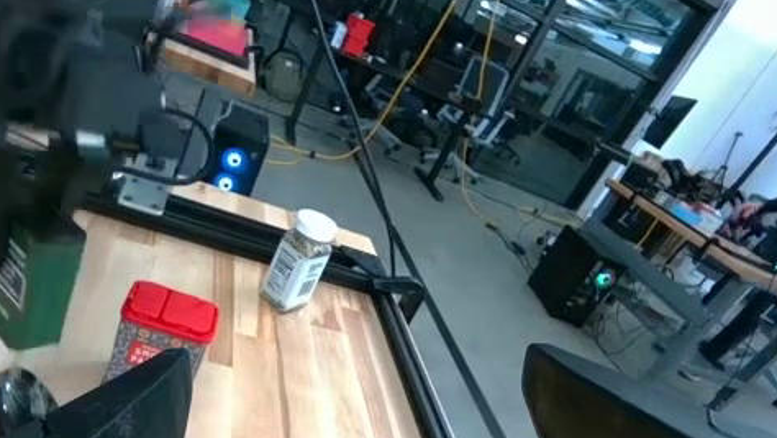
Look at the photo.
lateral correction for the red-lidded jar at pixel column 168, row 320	left
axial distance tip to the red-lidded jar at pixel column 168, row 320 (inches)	9.4
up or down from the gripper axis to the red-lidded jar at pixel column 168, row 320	down
